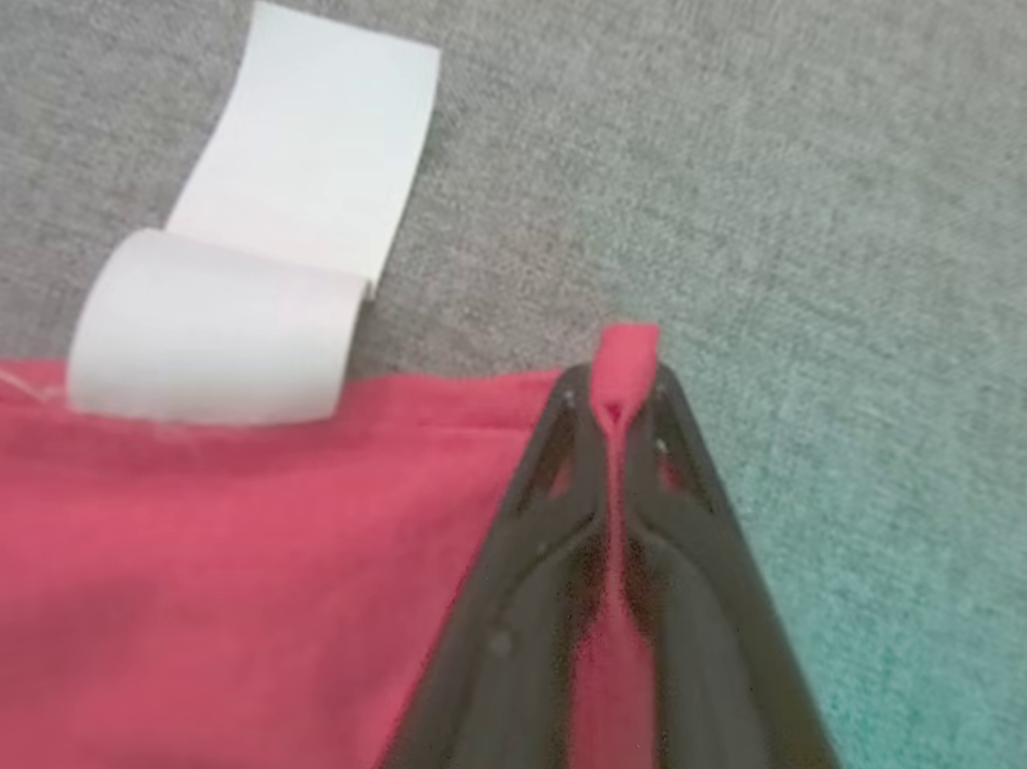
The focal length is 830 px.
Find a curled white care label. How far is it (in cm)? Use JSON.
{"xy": [221, 310], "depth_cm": 8.9}
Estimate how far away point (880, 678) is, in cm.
10.5
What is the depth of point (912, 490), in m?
0.111
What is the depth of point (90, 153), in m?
0.104
